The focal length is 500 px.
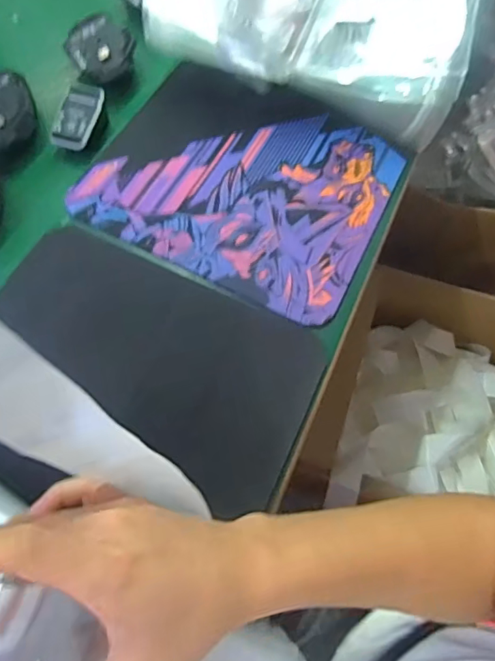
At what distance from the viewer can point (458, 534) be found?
0.343 meters

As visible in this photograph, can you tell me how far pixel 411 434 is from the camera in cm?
77.9

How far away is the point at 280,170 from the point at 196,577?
387mm

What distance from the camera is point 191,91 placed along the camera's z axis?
23.01 inches

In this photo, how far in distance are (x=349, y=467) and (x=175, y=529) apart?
19.51 inches

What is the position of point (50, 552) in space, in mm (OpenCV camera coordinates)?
(-87, 96, 250)

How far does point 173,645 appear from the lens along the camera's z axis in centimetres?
27.3

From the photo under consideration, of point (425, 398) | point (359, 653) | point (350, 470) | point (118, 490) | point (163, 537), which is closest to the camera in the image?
point (163, 537)

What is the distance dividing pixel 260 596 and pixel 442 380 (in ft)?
2.331

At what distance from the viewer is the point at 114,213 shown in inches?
19.85

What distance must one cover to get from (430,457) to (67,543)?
0.629 metres

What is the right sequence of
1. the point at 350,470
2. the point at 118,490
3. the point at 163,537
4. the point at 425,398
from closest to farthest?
the point at 163,537 < the point at 118,490 < the point at 350,470 < the point at 425,398

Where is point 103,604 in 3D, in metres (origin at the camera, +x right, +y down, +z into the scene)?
(-0.064, 0.121, 0.256)

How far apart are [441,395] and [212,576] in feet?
2.186

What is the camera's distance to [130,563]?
260 millimetres

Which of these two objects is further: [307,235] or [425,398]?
[425,398]

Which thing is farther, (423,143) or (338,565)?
(423,143)

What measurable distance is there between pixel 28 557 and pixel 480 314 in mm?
795

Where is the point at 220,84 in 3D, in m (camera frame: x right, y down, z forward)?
(-0.033, -0.305, 0.585)

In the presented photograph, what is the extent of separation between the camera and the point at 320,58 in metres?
0.577

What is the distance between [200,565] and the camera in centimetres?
27.9

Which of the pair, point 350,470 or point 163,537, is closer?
point 163,537

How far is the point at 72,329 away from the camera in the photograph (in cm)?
45.5
